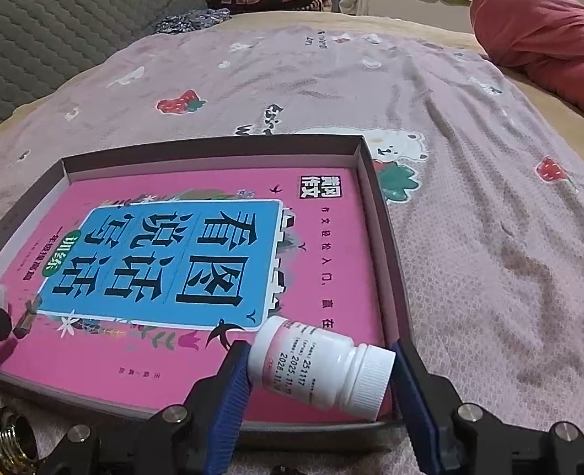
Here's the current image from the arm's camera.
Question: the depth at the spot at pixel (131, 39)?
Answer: 97.2 centimeters

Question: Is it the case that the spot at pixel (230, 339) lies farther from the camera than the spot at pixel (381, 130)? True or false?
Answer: False

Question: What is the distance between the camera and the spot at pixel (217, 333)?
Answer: 16.4 centimeters

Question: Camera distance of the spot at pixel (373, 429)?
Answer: 9.9 centimeters

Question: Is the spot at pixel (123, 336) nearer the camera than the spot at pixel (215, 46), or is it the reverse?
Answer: The spot at pixel (123, 336)

